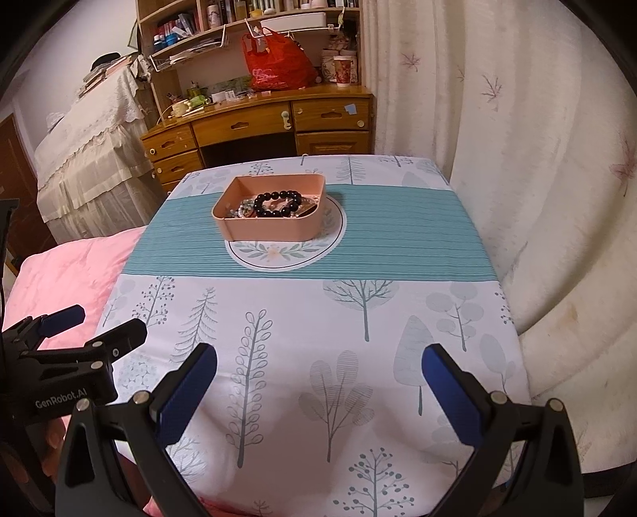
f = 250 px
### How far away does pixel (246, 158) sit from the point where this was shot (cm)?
115.1 centimeters

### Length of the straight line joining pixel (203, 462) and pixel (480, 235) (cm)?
52.1 centimeters

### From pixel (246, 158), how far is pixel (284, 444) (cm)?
128.4 centimeters

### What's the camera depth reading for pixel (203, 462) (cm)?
18.2 centimeters

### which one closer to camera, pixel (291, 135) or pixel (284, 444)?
Pixel (284, 444)

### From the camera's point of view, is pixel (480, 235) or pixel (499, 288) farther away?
Pixel (480, 235)

